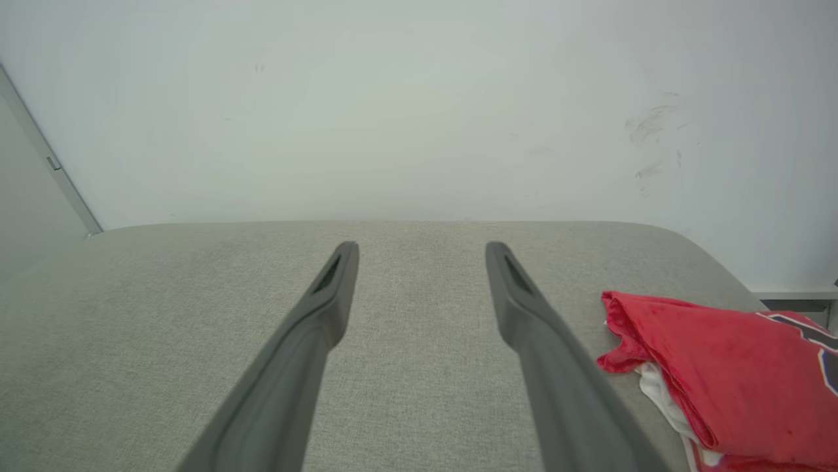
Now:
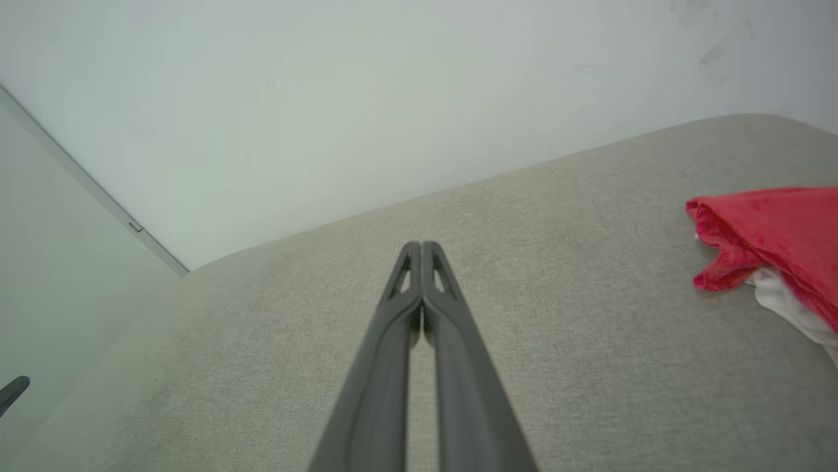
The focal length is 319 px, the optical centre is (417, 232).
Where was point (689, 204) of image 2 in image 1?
[604, 294]
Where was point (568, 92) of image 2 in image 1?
[530, 166]
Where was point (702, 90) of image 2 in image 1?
[633, 197]
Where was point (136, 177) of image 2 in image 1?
[74, 112]
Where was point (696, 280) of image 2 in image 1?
[599, 361]
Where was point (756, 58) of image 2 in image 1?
[679, 183]
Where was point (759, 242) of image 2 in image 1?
[651, 341]
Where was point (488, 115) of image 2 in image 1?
[459, 164]
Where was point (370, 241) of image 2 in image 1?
[322, 253]
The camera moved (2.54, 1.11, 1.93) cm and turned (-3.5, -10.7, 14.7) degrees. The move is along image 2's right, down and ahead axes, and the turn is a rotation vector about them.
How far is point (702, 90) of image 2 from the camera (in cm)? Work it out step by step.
Match in image 1: (633, 197)
Lens distortion: too large to triangulate
Estimated depth ~ 52.5 cm
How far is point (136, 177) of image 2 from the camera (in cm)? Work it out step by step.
Match in image 1: (74, 112)
Lens distortion: too large to triangulate
Estimated depth ~ 82.2 cm
